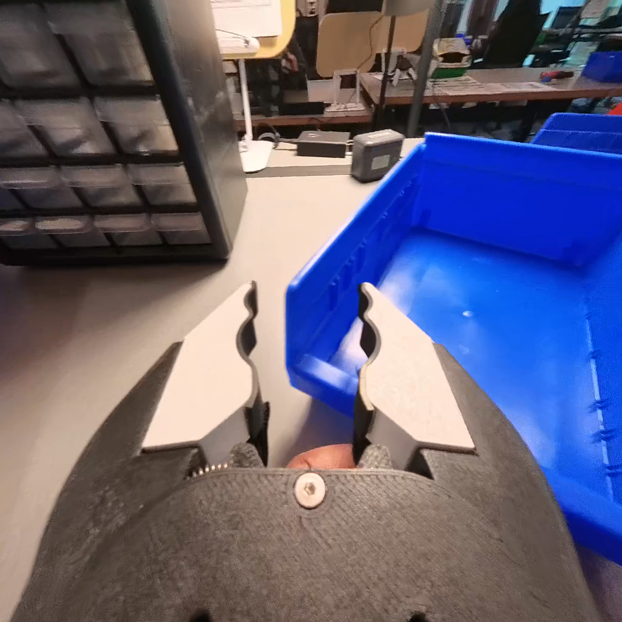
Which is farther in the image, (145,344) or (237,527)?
(145,344)

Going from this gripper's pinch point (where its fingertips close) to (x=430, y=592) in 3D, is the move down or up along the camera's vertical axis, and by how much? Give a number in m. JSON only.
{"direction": "down", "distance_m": 0.057}

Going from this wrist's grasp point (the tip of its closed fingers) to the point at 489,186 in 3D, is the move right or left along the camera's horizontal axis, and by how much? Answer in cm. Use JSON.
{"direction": "right", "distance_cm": 19.5}

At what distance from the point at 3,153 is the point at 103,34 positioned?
149 mm

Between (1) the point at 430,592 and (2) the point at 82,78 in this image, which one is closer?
(1) the point at 430,592

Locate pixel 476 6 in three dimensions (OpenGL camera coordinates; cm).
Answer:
(161.4, 297.4, -254.7)

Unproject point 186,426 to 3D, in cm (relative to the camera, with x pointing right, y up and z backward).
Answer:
(-3.1, -2.9, -6.5)

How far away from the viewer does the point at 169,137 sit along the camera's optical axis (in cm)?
22.0

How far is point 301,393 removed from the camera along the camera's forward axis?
0.201 meters

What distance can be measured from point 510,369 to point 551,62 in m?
5.763

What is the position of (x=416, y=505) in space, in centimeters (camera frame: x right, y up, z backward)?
(2.0, -3.6, -4.9)

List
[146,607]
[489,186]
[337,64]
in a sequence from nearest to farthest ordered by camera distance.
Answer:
[146,607]
[489,186]
[337,64]

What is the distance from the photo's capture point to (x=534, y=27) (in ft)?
8.457

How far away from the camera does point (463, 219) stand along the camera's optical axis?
0.314 m

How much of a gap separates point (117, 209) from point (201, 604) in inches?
12.78

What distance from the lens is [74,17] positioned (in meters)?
0.160

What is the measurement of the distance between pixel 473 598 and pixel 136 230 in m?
0.337

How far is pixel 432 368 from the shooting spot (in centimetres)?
8.4

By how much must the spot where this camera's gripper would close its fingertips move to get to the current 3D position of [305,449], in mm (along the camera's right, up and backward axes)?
(-2, -108, -23)

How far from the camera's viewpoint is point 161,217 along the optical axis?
0.269 metres

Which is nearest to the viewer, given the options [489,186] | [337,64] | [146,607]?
[146,607]

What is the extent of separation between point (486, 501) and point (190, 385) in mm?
76

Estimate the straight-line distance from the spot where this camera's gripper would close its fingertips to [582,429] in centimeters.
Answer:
21.0

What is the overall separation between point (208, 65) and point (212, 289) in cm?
20.9

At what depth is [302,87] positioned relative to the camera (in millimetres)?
1653

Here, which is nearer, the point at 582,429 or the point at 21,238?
the point at 582,429

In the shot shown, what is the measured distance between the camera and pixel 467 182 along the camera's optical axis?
290 mm
